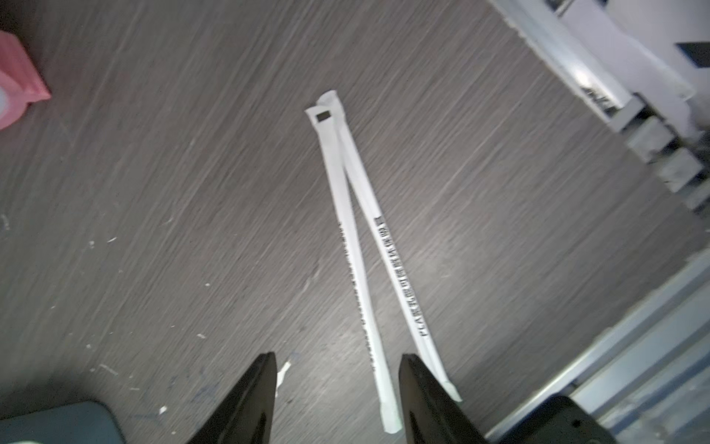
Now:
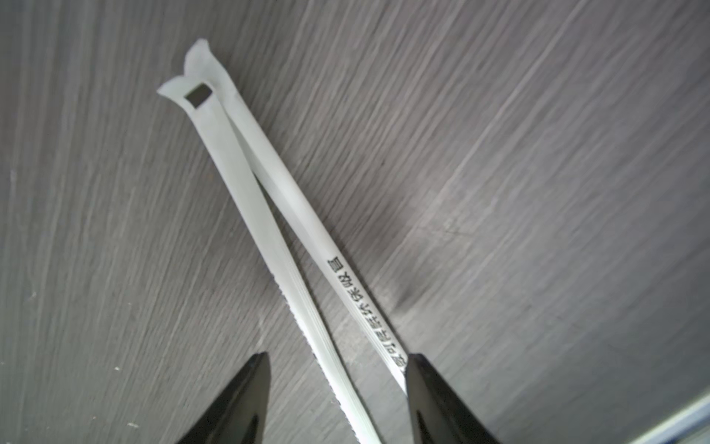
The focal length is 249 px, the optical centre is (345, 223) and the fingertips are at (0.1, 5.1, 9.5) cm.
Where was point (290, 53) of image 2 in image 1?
[373, 104]
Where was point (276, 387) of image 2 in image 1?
[319, 312]
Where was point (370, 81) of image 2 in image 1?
[412, 124]
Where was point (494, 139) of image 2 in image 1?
[473, 163]
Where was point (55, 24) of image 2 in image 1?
[253, 69]
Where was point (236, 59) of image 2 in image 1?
[345, 101]
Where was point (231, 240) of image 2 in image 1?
[316, 200]
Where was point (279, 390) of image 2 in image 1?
[320, 314]
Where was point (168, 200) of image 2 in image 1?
[284, 170]
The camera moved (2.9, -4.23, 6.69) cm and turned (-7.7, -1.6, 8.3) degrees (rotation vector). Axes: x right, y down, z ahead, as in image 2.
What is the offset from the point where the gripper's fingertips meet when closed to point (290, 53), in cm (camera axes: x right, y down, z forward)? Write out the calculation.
Same point in image 1: (373, 104)
Lens distortion: small
Without the rotation = (373, 104) rotated by (7.7, 1.6, -8.3) degrees = (361, 56)
Shift in x = 361 − 290 = 71 px
Pixels from centre = 361 − 345 = 16 px
Depth = (focal length × move right − pixels from centre × move ahead) ÷ shift = (249 × 2.9 − 16 × 6.69) ÷ 71 = (722.1 − 107.04) ÷ 71 = 615.06 ÷ 71 = 8.7 cm
Right of the camera ≈ -1.9 cm
Down from the camera ≈ -5.5 cm
Offset = (right, down, depth) − fingertips = (-1.9, -5.5, 8.7) − (0.1, 5.1, 9.5) = (-2.0, -10.6, -0.8) cm
Is that point where the fingertips would close? no
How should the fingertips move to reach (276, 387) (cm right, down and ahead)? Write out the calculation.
Same point in image 1: (319, 312)
Lens distortion: small
Without the rotation = (319, 312) rotated by (7.7, 1.6, -8.3) degrees = (337, 278)
Shift in y = 278 − 387 = -109 px
Pixels from centre = 278 − 223 = 55 px
Depth = (focal length × move down − pixels from centre × move ahead) ÷ shift = (249 × (-4.23) − 55 × 6.69) ÷ (-109) = (-1053.27 − 367.95) ÷ (-109) = -1421.22 ÷ (-109) = 13.0 cm
Right of the camera ≈ -3.6 cm
Down from the camera ≈ 8.0 cm
Offset = (right, down, depth) − fingertips = (-3.6, 8.0, 13.0) − (0.1, 5.1, 9.5) = (-3.7, 2.9, 3.5) cm
Is that point where the fingertips would close? no
